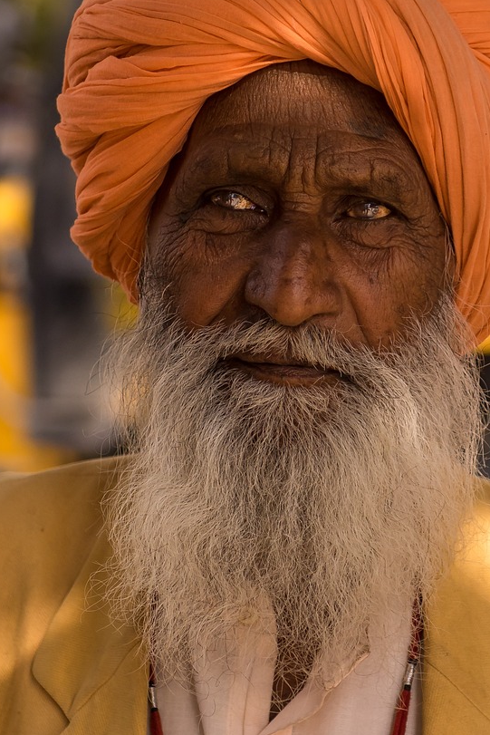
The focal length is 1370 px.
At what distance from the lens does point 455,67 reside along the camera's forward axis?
205cm

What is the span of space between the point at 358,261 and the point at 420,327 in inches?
6.6

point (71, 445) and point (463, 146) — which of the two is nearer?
point (463, 146)

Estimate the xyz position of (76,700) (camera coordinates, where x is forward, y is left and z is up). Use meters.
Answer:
(2.05, 0.25, -0.49)

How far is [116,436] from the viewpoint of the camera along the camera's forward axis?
8.16 feet

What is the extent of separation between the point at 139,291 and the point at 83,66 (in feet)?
1.28

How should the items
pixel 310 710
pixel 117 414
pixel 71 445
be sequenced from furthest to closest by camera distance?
pixel 71 445 > pixel 117 414 > pixel 310 710

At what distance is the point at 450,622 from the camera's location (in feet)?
6.70

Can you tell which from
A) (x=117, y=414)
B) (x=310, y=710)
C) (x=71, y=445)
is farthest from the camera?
(x=71, y=445)

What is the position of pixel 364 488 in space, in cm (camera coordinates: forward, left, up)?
(206, -18, -18)

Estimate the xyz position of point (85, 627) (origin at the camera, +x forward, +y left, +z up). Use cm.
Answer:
(215, 25, -41)

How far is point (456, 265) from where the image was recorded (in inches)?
86.7

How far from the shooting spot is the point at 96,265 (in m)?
2.51

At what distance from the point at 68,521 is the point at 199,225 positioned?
1.78 ft

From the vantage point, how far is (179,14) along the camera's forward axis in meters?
2.08

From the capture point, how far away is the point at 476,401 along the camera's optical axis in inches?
90.5

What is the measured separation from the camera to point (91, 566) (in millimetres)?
2204

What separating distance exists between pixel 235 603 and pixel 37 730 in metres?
0.35

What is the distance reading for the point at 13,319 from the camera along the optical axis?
7604 mm

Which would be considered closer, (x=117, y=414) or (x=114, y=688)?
(x=114, y=688)

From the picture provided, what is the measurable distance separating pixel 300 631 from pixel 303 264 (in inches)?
21.7

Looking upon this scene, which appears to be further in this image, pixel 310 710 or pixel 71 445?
pixel 71 445

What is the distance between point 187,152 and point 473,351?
0.58 m
